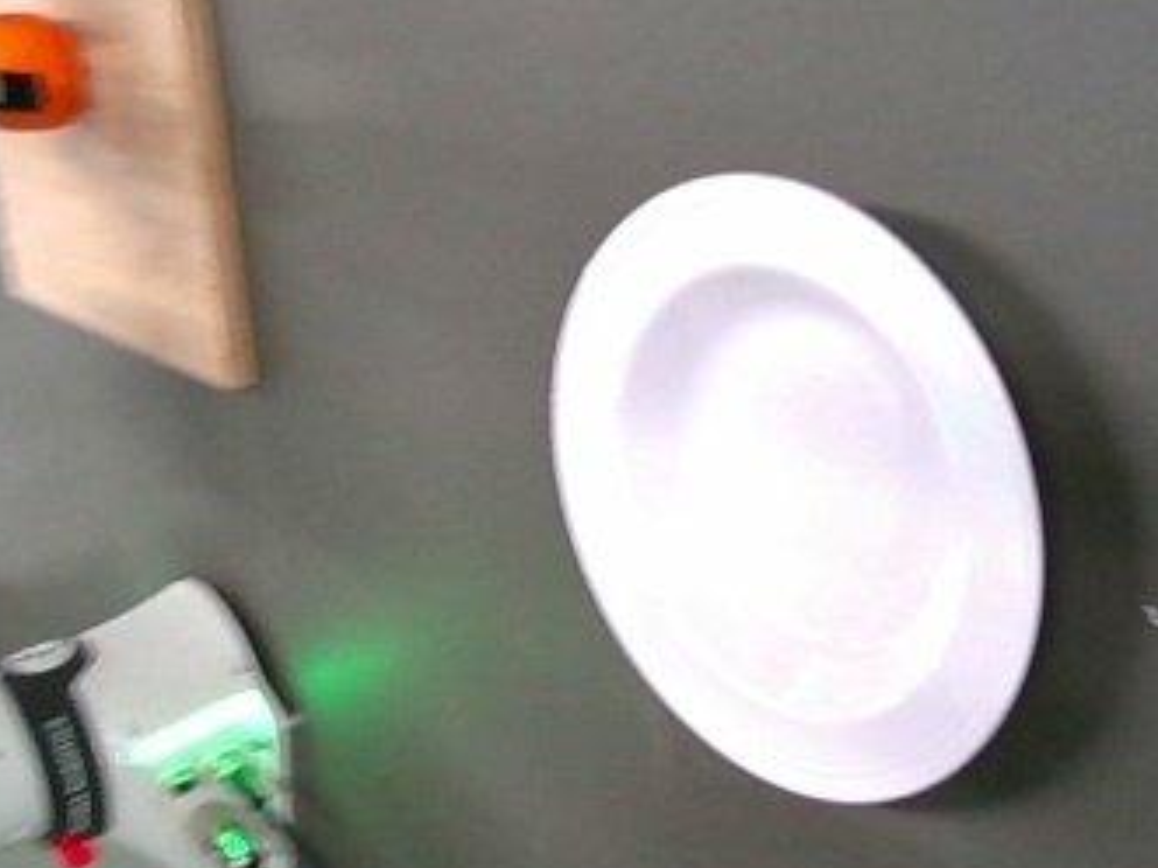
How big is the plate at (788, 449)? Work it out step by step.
Real size ≈ 21.4 cm
Edge pixels: (662, 193), (933, 781)
Apparent size = √((933 - 662)² + (781 - 193)²) = 647 px
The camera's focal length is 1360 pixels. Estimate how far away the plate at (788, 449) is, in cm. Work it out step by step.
Distance from the camera = focal length × real size / apparent size = 1360 × 21.4 / 647 = 45.0 cm
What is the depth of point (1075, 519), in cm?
41.6
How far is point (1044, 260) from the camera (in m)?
0.40
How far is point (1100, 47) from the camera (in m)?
0.37
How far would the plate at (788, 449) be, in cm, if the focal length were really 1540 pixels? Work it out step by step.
Distance from the camera = focal length × real size / apparent size = 1540 × 21.4 / 647 = 50.9 cm
